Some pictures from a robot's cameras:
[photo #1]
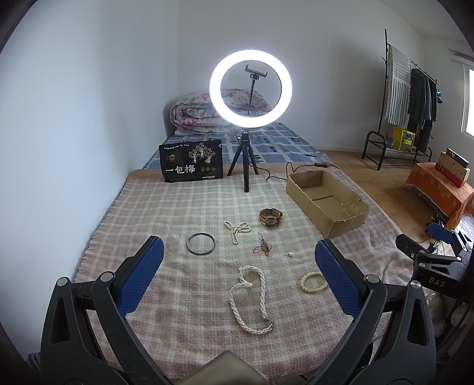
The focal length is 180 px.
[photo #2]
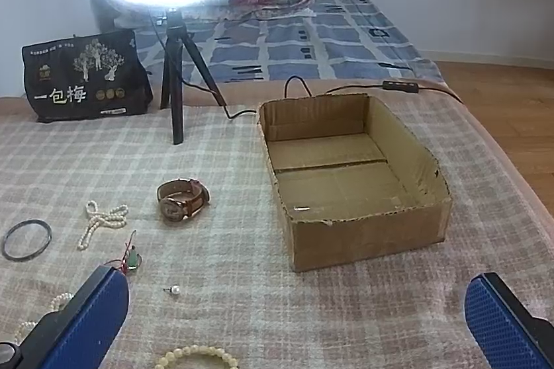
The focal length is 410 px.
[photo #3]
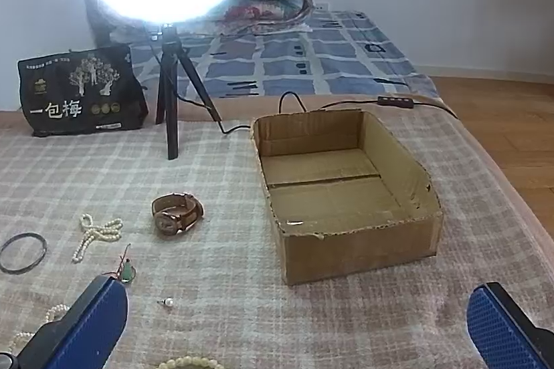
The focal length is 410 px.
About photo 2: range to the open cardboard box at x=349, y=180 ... 0.505m.
